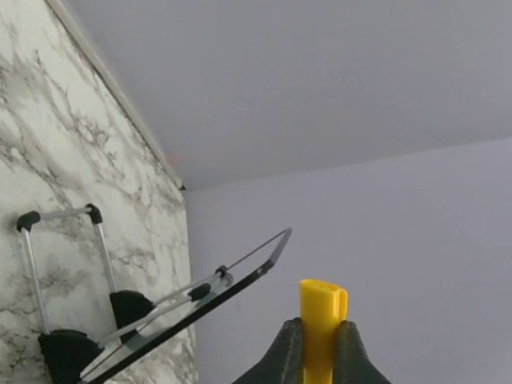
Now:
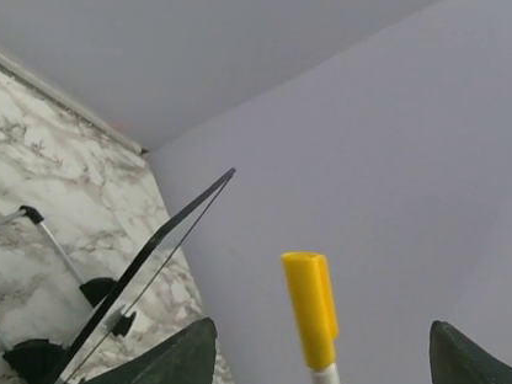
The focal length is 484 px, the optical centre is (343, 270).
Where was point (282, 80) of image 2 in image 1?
[330, 165]
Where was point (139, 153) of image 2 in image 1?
[179, 188]
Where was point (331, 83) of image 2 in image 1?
[373, 180]
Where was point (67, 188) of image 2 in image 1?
[123, 200]
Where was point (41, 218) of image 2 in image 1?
[100, 220]
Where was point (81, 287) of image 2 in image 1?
[111, 294]
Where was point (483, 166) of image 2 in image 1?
[491, 292]
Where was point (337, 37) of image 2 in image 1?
[390, 144]
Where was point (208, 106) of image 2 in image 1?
[257, 167]
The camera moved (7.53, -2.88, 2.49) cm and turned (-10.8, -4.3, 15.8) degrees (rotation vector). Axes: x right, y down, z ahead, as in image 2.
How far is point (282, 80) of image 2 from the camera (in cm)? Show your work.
Match in image 1: (330, 165)
Lens distortion: small
With the camera's turn undone = (330, 165) rotated by (10.8, 4.3, -15.8) degrees = (323, 69)
Disparity in x = 323 − 282 = 41 px
Pixels from centre = 323 − 343 = -20 px
Depth = (focal length × move right − pixels from centre × move ahead) ÷ disparity = (484 × 7.53 − (-20) × 2.49) ÷ 41 = (3644.52 − (-49.8)) ÷ 41 = 3694.32 ÷ 41 = 90.1 cm
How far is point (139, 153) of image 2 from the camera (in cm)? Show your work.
Match in image 1: (179, 188)
Lens distortion: small
With the camera's turn undone = (179, 188) rotated by (10.8, 4.3, -15.8) degrees = (183, 139)
Disparity in x = 183 − 139 = 44 px
Pixels from centre = 183 − 343 = -160 px
Depth = (focal length × move right − pixels from centre × move ahead) ÷ disparity = (484 × 7.53 − (-160) × 2.49) ÷ 44 = (3644.52 − (-398.4)) ÷ 44 = 4042.92 ÷ 44 = 91.9 cm
